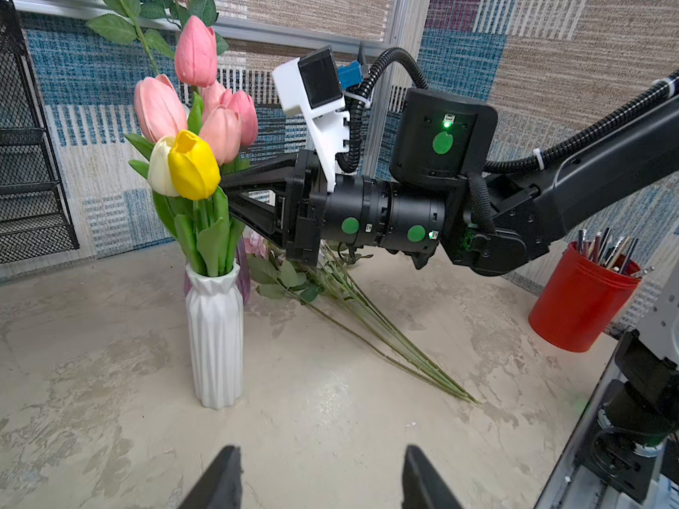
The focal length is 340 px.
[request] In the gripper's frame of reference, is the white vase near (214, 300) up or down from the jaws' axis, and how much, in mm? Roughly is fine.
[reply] 89 millimetres down
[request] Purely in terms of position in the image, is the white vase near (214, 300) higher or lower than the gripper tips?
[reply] higher
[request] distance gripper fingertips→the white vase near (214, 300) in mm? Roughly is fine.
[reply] about 269 millimetres
